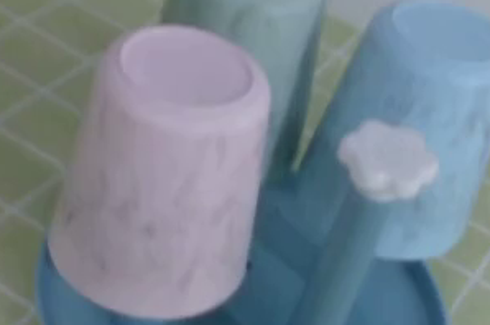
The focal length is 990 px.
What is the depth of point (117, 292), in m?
0.352
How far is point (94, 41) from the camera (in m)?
0.561
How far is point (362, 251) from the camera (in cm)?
34.7
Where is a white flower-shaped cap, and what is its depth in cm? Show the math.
Location: (387, 161)
Edge pixels: (362, 123), (413, 197)
Size in the image = √((413 - 362)² + (197 - 123)²) = 90 px
Physical size ≈ 3.1 cm
Depth = focal length · physical size / size in the image = 990 · 3.1 / 90 = 34.1 cm
